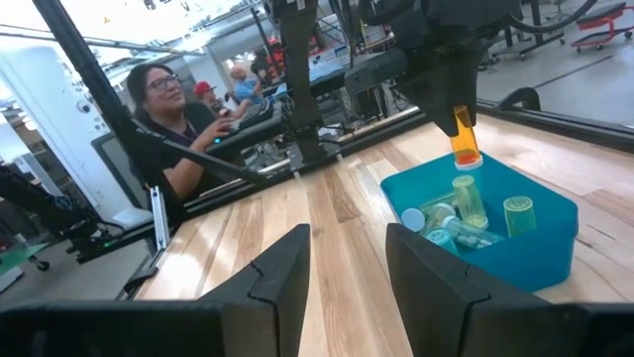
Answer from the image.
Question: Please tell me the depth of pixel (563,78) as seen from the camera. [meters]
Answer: Roughly 2.832 meters from the viewpoint.

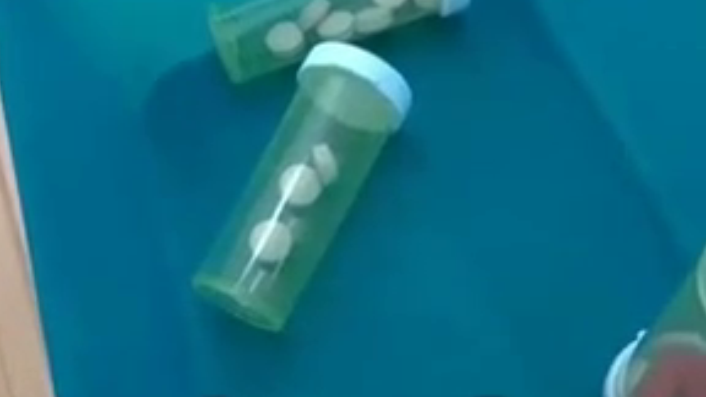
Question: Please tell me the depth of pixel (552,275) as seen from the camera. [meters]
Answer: Roughly 0.177 meters from the viewpoint.

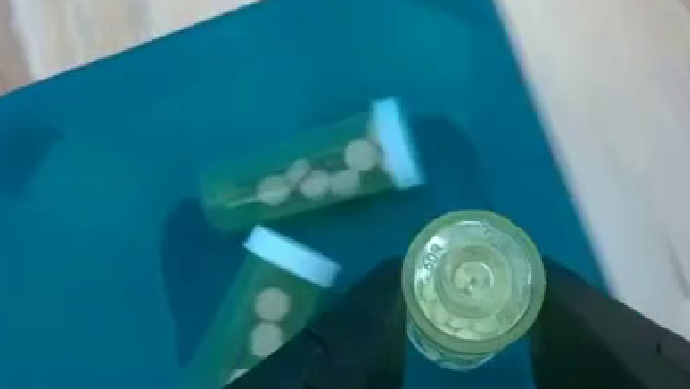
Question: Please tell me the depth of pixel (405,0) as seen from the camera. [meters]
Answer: Roughly 0.130 meters from the viewpoint.

